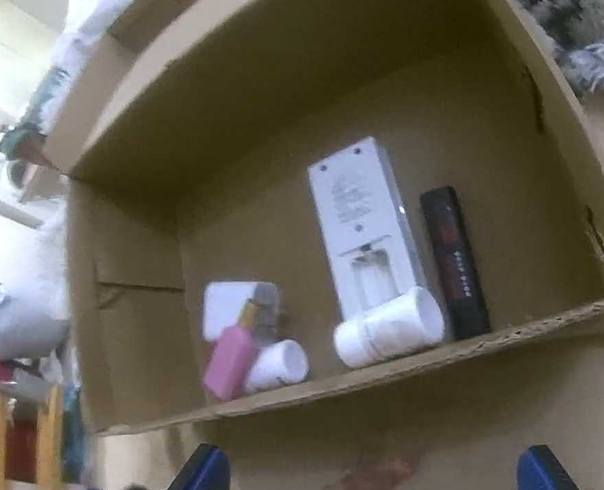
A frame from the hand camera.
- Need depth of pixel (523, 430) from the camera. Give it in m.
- 0.155 m
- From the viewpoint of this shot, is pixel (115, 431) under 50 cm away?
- yes
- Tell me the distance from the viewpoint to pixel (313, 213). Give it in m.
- 0.269 m
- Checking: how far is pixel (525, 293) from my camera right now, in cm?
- 18.4 cm
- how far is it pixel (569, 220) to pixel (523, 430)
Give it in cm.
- 10.6 cm
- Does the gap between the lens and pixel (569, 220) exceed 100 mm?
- yes
